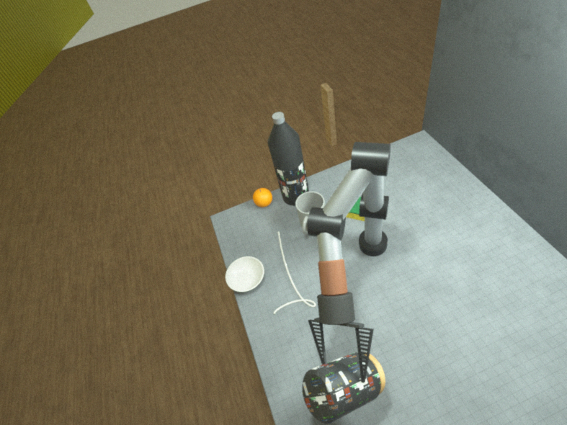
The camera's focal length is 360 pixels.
| the point at <387, 101> vs the bowl @ <244, 274> nearer camera | The bowl @ <244, 274> |
| range to the bottle @ <287, 160> | 0.97 m |
| the jar @ <341, 387> z-depth | 0.60 m |
| the point at <163, 343> depth (from camera) | 1.78 m |
| sensor-to-point at <6, 392> distance | 1.77 m |
| the point at <56, 325> depth from viewpoint | 1.96 m |
| spatial distance the bottle @ <287, 160> to the bowl @ <244, 274> | 0.34 m |
| viewer distance to the point at <355, 216> | 1.03 m |
